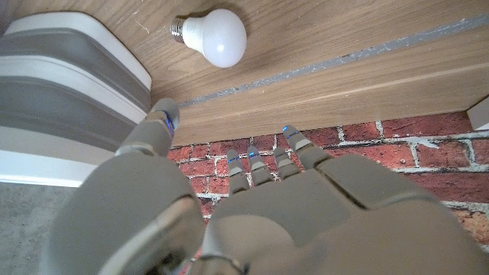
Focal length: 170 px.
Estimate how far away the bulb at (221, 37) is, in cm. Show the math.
True span ~ 7.5 cm
Endpoints: (190, 17), (243, 52)
Span in the image = sqrt((243 - 190)**2 + (52 - 17)**2) = 64 px
Distance from the camera = focal length * true span / span in the image = 170 * 7.5 / 64 = 19.9 cm
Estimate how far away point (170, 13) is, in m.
0.218
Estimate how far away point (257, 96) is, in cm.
38.6
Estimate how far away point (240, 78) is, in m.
0.330
